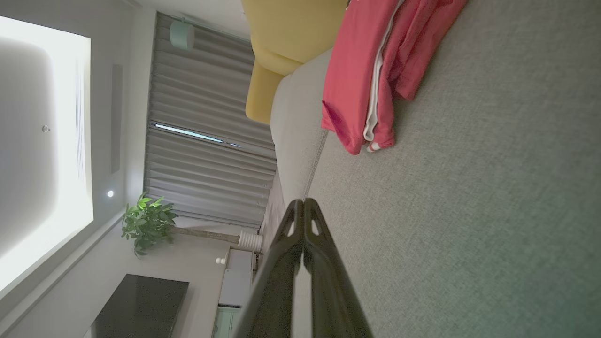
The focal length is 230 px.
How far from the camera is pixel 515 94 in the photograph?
0.118 metres

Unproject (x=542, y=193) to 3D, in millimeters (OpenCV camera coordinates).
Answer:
(109, 2, 100)

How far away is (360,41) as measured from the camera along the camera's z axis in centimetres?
21.3

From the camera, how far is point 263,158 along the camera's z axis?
3.758 m

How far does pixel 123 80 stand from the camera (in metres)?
2.967

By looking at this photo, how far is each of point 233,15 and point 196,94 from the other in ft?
5.040

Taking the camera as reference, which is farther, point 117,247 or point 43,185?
point 117,247

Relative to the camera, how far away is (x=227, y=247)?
11.717ft

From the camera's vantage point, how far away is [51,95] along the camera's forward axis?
7.002 ft

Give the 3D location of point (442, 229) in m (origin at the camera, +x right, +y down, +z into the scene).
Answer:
(0.088, 0.026, 0.144)

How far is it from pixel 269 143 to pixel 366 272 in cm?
358.2

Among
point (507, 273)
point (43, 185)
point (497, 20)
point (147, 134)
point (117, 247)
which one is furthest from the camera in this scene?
point (147, 134)

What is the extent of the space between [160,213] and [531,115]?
3.607 metres

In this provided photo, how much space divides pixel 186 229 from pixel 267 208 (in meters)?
1.232

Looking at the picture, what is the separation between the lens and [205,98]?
10.821 feet

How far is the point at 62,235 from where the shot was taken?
8.188ft

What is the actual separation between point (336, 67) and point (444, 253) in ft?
0.728

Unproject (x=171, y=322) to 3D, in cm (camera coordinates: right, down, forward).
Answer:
(-128.7, 134.1, 225.5)

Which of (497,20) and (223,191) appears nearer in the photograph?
(497,20)

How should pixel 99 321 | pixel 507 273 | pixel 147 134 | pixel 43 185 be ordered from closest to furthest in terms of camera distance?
1. pixel 507 273
2. pixel 99 321
3. pixel 43 185
4. pixel 147 134

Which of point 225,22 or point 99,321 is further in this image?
point 225,22

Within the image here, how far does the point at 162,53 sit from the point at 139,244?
8.369 feet

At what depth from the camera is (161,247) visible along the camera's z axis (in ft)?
10.541
